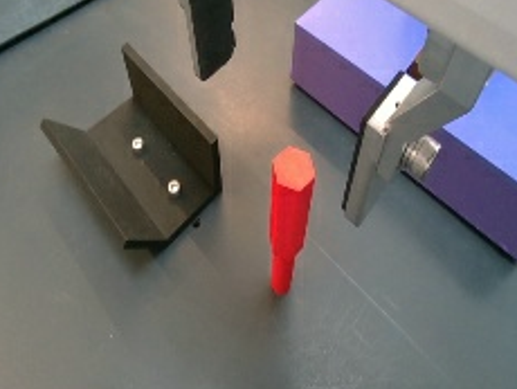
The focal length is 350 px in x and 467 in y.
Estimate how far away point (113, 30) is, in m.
0.389
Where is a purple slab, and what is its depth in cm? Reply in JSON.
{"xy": [493, 167], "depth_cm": 24.4}
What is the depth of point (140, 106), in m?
0.328
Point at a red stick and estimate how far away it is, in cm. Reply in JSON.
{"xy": [293, 169], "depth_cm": 17.9}
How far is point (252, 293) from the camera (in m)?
0.255
